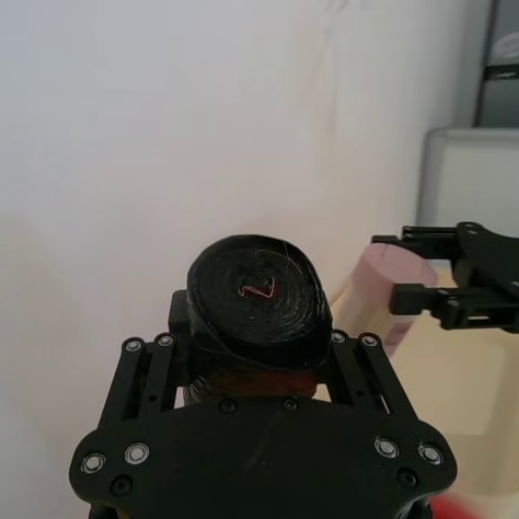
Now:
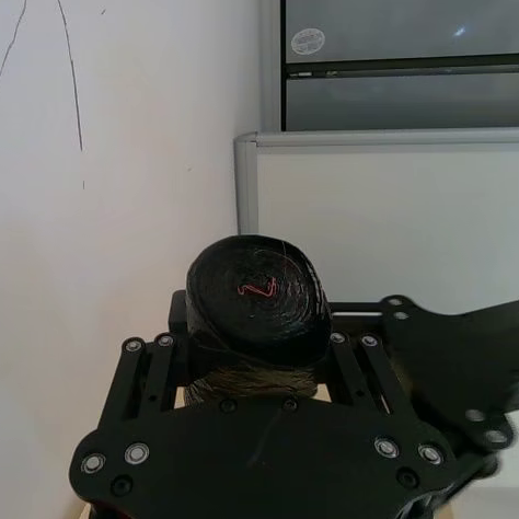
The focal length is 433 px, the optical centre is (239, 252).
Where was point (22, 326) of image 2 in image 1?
[293, 228]
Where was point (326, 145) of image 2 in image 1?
[513, 142]
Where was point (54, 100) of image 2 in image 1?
[323, 110]
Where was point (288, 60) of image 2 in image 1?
[490, 62]
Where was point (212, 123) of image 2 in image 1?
[410, 121]
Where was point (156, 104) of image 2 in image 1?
[372, 109]
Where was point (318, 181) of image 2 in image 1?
[500, 173]
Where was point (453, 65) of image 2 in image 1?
out of view
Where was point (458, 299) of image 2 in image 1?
out of view
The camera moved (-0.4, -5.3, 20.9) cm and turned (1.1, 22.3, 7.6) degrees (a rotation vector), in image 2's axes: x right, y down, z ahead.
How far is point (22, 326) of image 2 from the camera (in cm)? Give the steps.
Same point in image 1: (293, 228)
Lens distortion: small
Without the rotation = (293, 228) rotated by (-1.1, -22.3, -7.6) degrees = (119, 240)
Disparity in x = 119 - 22 = 97 px
Pixels from centre = 119 - 239 = -120 px
Depth = (focal length * move right - pixels from centre * move ahead) / disparity = (433 * (-0.4) - (-120) * 20.9) / 97 = (-173.2 - (-2508)) / 97 = 2334.8 / 97 = 24.1 cm
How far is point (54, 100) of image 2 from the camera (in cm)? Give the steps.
Same point in image 1: (323, 110)
Lens distortion: small
Without the rotation = (323, 110) rotated by (-1.1, -22.3, -7.6) degrees = (134, 119)
Disparity in x = 134 - 54 = 80 px
Pixels from centre = 134 - 239 = -105 px
Depth = (focal length * move right - pixels from centre * move ahead) / disparity = (433 * (-0.4) - (-105) * 20.9) / 80 = (-173.2 - (-2194.5)) / 80 = 2021.3 / 80 = 25.3 cm
